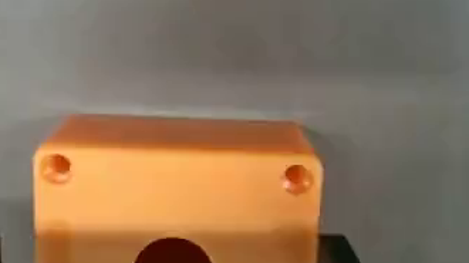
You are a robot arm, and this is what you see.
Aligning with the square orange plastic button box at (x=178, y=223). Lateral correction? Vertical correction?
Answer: 0.5 cm right, then 0.9 cm up.
